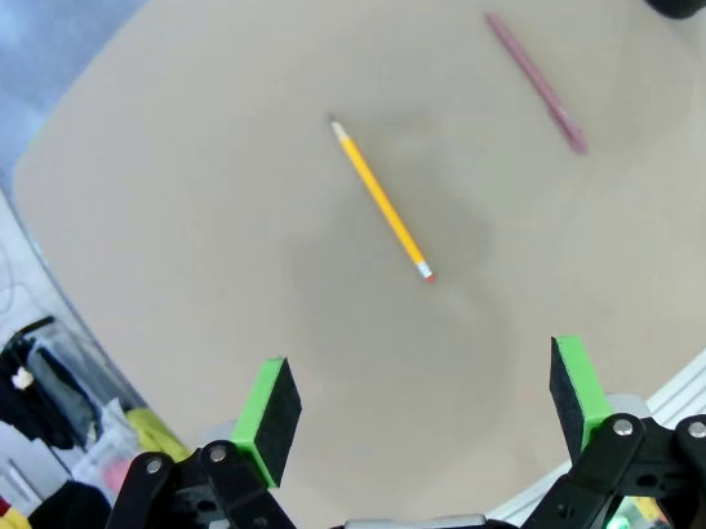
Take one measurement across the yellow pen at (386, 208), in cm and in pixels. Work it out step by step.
Real span ≈ 16.0 cm
Opposite edges: (331, 116), (431, 282)
Apparent span = √((431 − 331)² + (282 − 116)²) = 194 px
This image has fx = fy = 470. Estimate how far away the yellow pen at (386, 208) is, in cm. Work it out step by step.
Depth = focal length × real span / apparent span = 470 × 16.0 / 194 = 38.8 cm
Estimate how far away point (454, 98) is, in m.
0.370
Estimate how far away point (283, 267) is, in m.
0.388
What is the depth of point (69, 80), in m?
1.256
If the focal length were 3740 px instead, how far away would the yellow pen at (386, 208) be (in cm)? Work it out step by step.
Depth = focal length × real span / apparent span = 3740 × 16.0 / 194 = 308.5 cm
